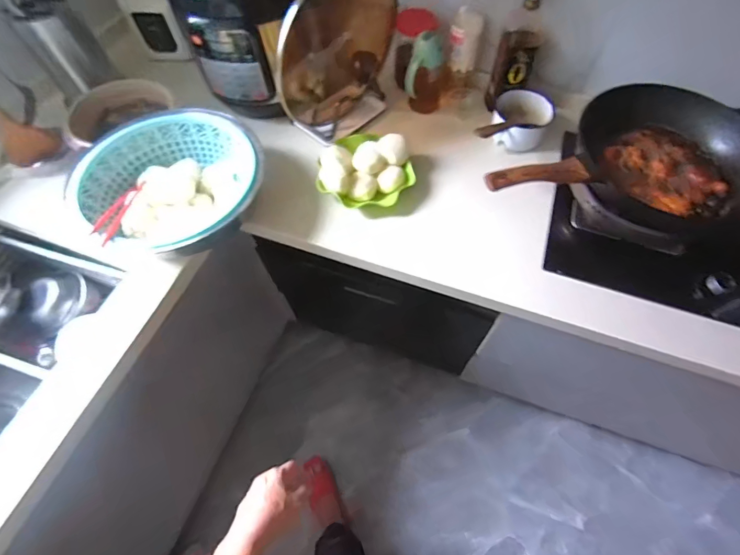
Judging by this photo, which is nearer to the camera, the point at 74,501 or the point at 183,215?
the point at 183,215

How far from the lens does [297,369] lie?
1445 millimetres

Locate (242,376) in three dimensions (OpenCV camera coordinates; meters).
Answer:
(-0.422, 0.331, 1.382)

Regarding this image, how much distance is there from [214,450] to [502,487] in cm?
93.5

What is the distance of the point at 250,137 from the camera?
0.780 metres

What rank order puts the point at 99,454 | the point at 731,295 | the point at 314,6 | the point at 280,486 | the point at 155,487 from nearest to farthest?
the point at 280,486 → the point at 731,295 → the point at 314,6 → the point at 99,454 → the point at 155,487

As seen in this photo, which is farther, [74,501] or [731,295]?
[74,501]

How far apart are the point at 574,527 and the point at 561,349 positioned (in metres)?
0.565

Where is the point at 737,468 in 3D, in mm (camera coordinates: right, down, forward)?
(1183, 614, 1205)

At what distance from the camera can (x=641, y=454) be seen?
129.0 cm

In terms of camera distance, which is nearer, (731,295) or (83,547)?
(731,295)

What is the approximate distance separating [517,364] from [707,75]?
3.635ft

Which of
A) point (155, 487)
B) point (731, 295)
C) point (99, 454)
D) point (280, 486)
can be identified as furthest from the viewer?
point (155, 487)

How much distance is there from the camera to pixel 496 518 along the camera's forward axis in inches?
50.80

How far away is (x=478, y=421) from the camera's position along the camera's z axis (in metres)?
1.378

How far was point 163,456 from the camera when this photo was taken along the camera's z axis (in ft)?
3.834

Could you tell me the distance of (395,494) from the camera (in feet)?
4.392

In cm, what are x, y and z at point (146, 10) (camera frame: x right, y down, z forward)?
(-56.1, -68.1, 100.5)

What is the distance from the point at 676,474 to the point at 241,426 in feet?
4.733

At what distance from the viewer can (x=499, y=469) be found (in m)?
1.340

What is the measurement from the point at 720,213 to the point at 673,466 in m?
1.017

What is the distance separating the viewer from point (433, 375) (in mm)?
1449

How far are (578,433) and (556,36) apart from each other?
124.4cm
